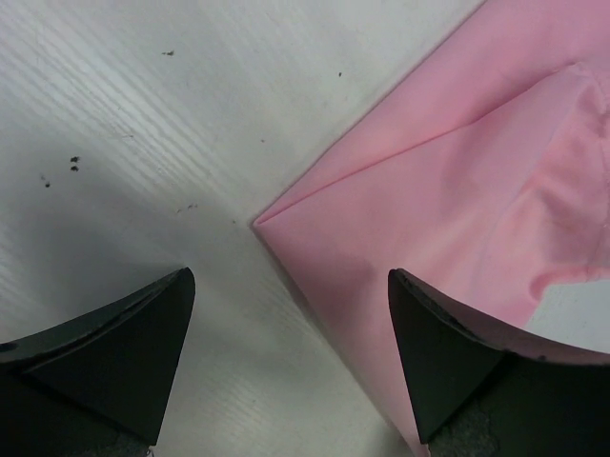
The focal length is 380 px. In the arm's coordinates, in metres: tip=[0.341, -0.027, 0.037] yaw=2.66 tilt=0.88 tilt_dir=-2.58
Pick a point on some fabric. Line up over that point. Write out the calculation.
Fabric: pixel (469, 185)
Where the gripper would land: (266, 263)
Gap right in the picture ≈ 0.123 m
Gap up in the picture ≈ 0.035 m
Picture right, in the arm's axes = (cos(yaw), sin(yaw)) = (cos(2.66), sin(2.66)) = (-0.886, 0.463)
Picture up, in the arm's axes = (-sin(yaw), cos(yaw)) = (-0.463, -0.886)
Move = gap right × picture right + gap up × picture up = 0.123 × (-0.886, 0.463) + 0.035 × (-0.463, -0.886) = (-0.125, 0.026) m
Target = tip + move = (0.341, -0.027) + (-0.125, 0.026) = (0.216, -0.001) m
Length of the move = √((-0.125)² + 0.026²) = 0.128 m
Lined up before moving (within 0.02 m)? 0.128 ≥ 0.02, so no
